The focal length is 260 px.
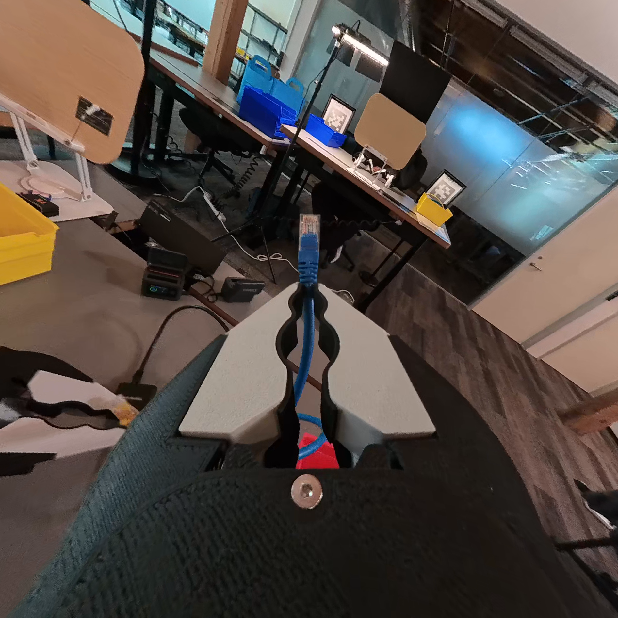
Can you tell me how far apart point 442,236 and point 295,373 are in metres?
1.341

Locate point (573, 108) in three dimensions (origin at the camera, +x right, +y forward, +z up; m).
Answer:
(2.652, 2.635, 2.002)

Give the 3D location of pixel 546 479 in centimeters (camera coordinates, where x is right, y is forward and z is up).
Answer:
(173.2, 191.5, -124.3)

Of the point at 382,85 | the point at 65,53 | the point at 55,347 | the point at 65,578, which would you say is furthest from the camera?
the point at 382,85

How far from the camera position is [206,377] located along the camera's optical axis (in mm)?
79

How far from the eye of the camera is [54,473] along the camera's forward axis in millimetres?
324

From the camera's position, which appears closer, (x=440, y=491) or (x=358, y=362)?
(x=440, y=491)

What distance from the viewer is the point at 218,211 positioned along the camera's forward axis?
2.029m

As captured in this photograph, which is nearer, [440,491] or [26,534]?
[440,491]

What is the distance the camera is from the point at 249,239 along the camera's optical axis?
2125 mm

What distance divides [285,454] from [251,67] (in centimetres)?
238.3

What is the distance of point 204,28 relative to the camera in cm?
340.8

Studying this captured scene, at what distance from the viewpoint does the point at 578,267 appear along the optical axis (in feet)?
10.358

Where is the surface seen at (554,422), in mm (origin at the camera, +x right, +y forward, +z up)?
(2446, 2618, -1133)

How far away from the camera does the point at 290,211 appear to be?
2266mm

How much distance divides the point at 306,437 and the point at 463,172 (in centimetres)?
379.2

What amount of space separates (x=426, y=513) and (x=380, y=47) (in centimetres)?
417.6

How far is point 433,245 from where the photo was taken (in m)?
3.699

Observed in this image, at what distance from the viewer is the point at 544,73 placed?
260.5 centimetres

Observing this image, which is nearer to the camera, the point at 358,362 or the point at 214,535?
the point at 214,535

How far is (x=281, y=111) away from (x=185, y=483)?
1.988 metres

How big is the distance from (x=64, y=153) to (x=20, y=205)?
5.798ft

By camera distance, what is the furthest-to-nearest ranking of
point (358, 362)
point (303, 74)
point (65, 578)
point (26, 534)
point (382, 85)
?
point (303, 74)
point (382, 85)
point (26, 534)
point (358, 362)
point (65, 578)
